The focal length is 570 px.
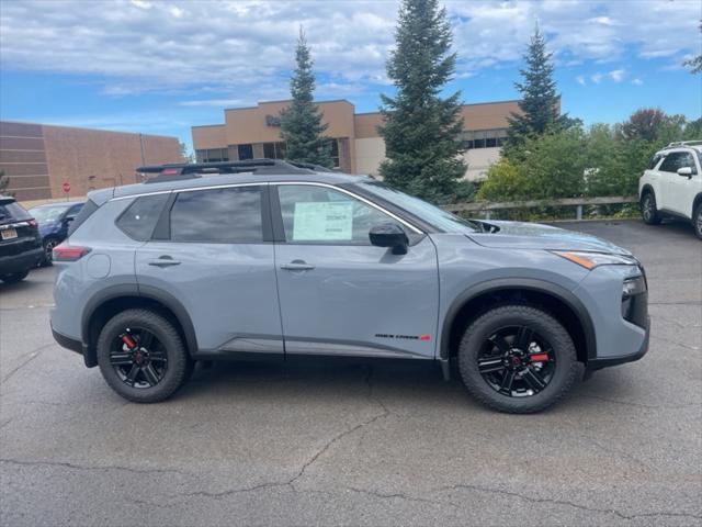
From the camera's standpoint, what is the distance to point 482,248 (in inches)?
157

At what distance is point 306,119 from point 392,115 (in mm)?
10340

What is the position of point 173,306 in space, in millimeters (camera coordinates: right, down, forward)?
(-1349, 330, 4375)

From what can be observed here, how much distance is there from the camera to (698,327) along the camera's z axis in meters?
6.02

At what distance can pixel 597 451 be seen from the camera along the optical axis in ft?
11.7

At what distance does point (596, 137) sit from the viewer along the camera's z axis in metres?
14.5

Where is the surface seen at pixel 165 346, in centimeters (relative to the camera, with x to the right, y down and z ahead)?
(-146, 65, 451)

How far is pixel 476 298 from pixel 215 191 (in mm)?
2172

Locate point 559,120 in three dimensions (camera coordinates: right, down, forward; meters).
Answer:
(10.73, -7.35, 29.50)

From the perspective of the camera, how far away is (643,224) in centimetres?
1330

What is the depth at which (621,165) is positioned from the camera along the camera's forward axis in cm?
1412

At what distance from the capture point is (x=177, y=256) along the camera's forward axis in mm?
4391

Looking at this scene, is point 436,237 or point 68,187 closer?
point 436,237

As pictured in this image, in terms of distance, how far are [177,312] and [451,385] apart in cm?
226

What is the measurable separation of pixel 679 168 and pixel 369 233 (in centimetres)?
992

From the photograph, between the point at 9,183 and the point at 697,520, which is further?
the point at 9,183

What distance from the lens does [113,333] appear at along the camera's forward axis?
15.0ft

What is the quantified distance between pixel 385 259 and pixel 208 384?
6.89 feet

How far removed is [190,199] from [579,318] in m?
3.04

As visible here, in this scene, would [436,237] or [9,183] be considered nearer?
[436,237]

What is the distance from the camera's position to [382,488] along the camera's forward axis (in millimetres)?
3273

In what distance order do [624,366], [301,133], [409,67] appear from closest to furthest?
[624,366] → [409,67] → [301,133]

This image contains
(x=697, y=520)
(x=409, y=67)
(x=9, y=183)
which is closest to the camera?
(x=697, y=520)
